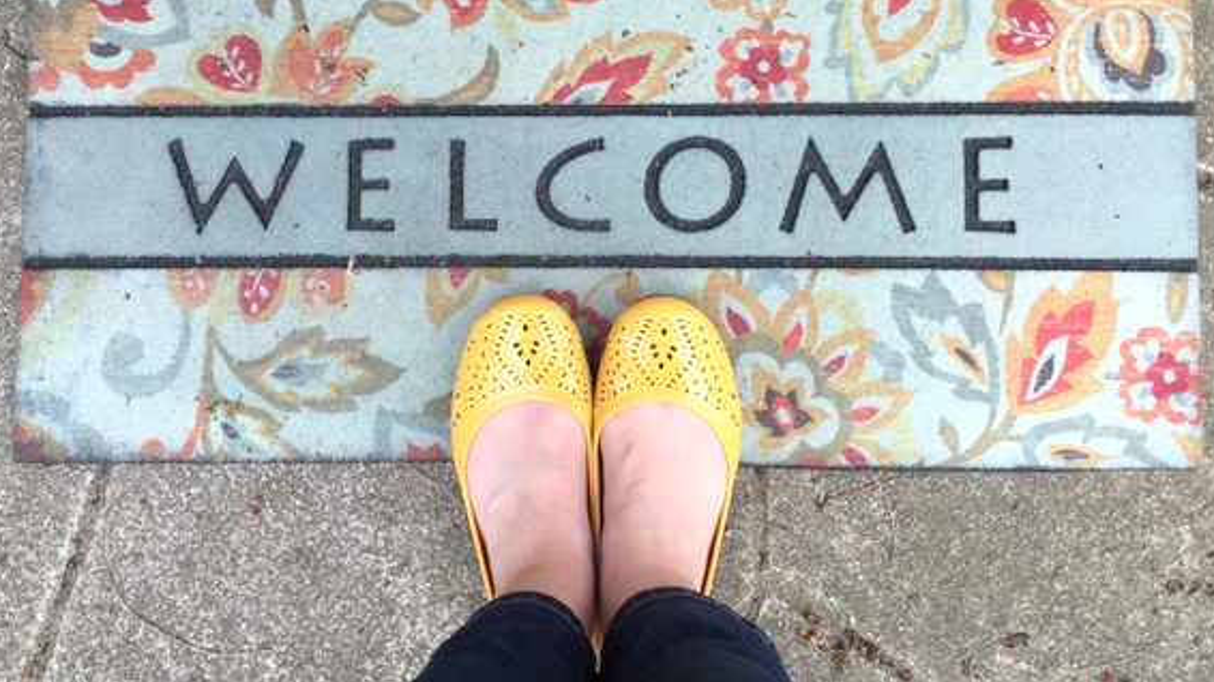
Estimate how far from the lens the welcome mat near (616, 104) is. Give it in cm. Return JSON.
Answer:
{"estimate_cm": 80.4}
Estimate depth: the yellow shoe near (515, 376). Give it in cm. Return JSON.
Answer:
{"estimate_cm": 77.7}
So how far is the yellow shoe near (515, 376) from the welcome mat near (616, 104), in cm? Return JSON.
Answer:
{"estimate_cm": 18.5}
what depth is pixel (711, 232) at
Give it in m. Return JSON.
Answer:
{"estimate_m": 0.803}
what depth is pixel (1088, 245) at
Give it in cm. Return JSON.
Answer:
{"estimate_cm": 79.6}
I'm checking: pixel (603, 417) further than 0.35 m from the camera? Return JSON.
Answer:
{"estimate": true}
